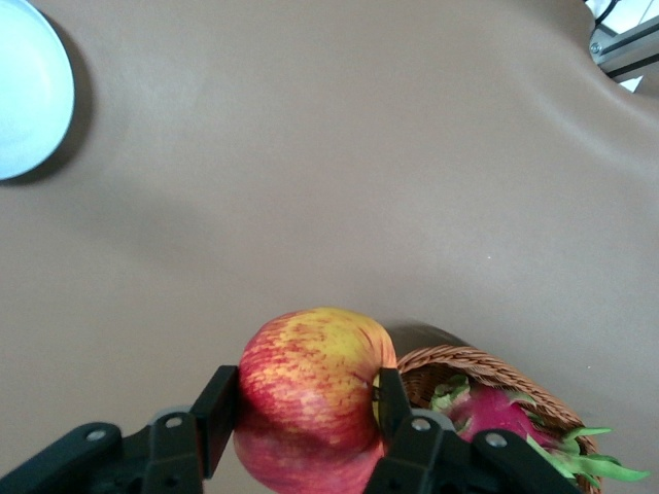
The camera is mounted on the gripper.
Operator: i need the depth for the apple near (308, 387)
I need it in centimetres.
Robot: About 13.6 centimetres.
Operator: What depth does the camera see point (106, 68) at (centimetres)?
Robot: About 43.2 centimetres.
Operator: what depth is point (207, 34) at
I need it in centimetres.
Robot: About 43.4 centimetres.
